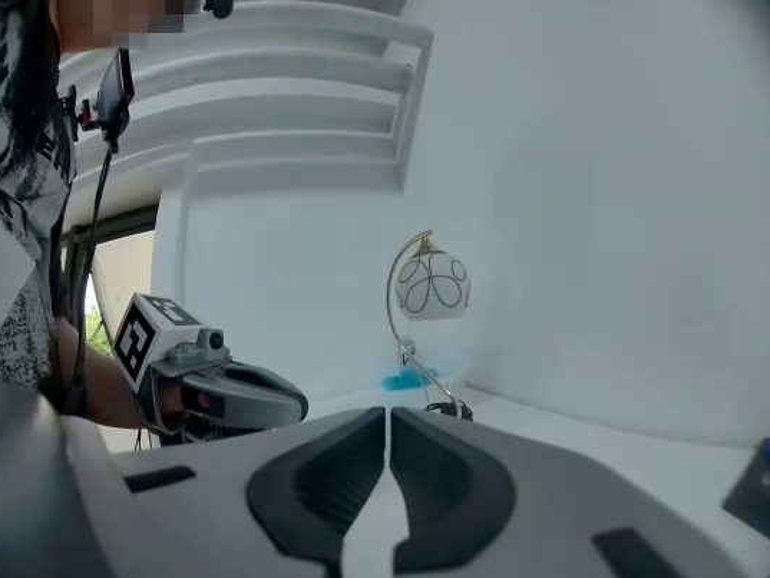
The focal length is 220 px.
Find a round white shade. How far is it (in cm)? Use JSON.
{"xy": [430, 283], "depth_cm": 32.3}
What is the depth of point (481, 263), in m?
0.548
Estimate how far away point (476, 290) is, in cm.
57.8
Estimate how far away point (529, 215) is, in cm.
38.4
